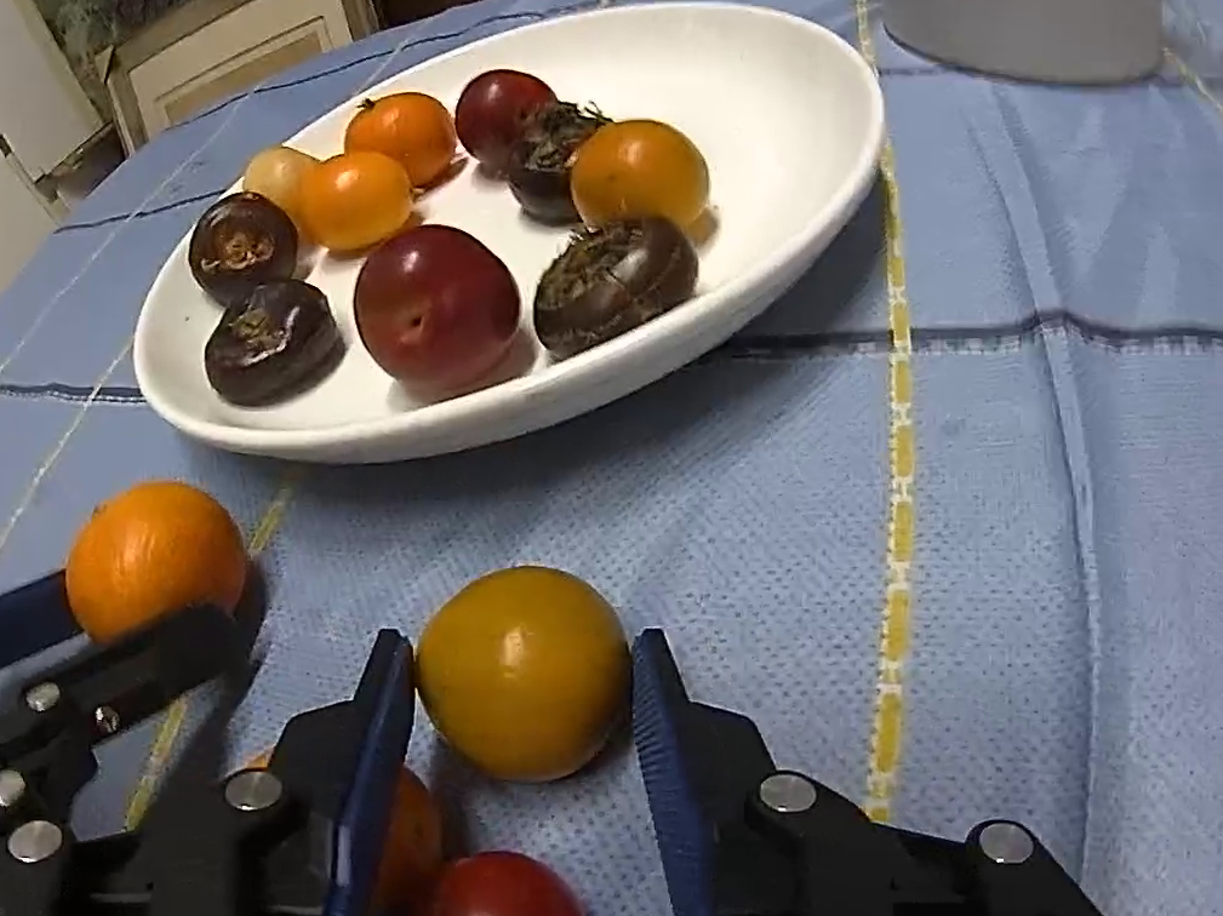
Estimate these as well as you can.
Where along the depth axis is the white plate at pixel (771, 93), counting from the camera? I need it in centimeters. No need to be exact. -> 23cm.
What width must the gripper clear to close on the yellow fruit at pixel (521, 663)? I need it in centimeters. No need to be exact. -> 3cm.
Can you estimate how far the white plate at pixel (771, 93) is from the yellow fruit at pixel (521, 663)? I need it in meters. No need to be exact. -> 0.21m.
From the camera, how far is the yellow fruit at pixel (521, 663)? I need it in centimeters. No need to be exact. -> 11cm.
